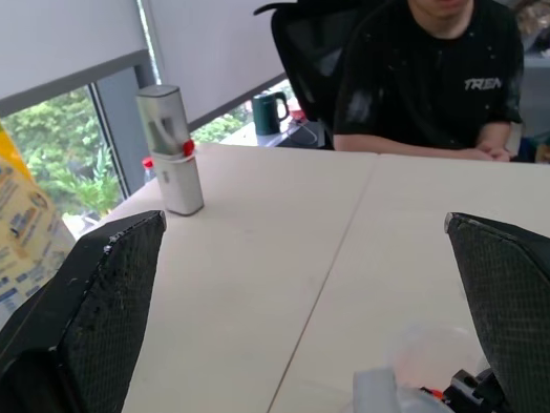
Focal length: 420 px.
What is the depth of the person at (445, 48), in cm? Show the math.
True span ≈ 39.8 cm
Opposite edges: (349, 42), (522, 53)
Apparent span = √((522 − 349)² + (53 − 42)²) = 173 px
Depth = focal length × true span ÷ apparent span = 420 × 39.8 ÷ 173 = 96.6 cm
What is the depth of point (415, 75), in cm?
91.1
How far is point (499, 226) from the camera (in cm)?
8.4
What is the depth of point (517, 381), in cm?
7.5
